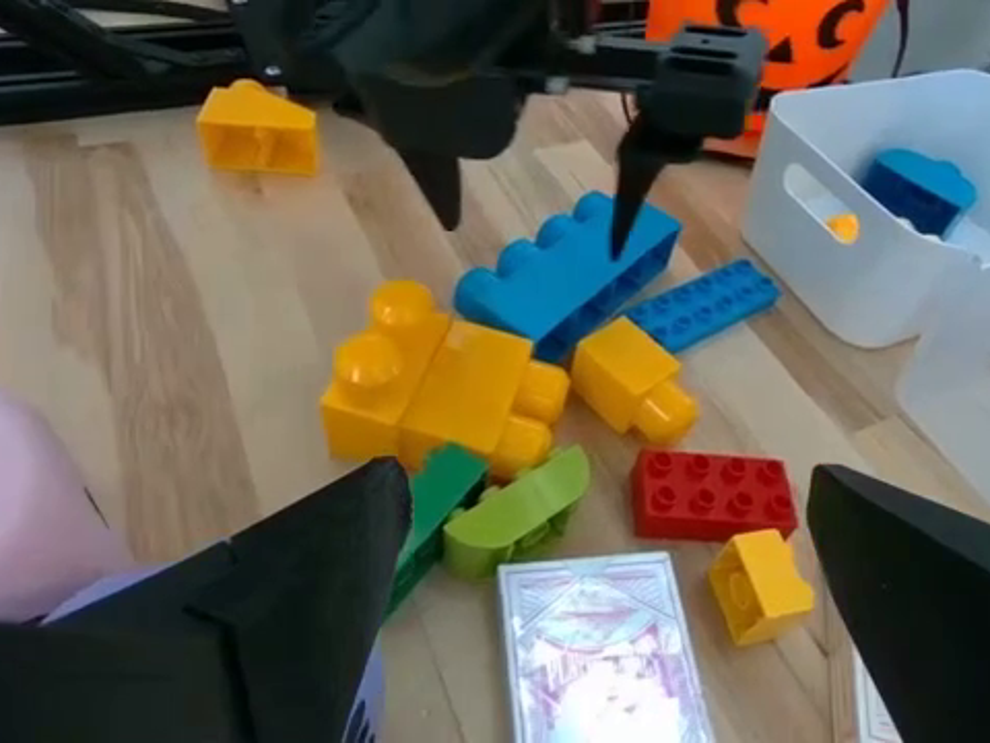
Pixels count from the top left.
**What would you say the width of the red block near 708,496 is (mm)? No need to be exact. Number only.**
34

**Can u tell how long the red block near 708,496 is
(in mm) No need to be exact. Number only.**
65

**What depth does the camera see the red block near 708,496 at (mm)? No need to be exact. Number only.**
276

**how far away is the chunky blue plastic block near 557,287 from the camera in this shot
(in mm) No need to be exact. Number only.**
325

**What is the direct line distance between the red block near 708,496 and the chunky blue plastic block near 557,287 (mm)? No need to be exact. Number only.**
121

